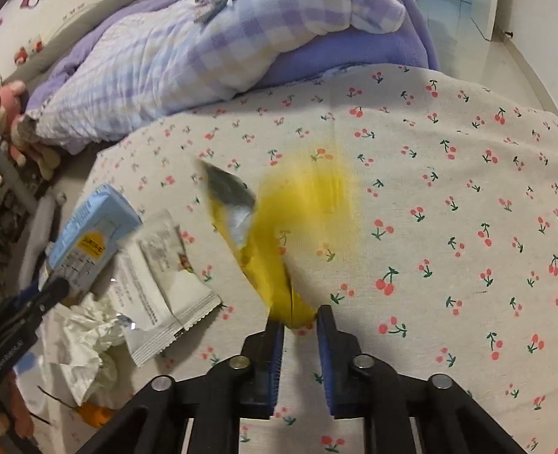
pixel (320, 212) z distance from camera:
17 cm.
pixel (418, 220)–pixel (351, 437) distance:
15 cm.
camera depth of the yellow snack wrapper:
18 cm.
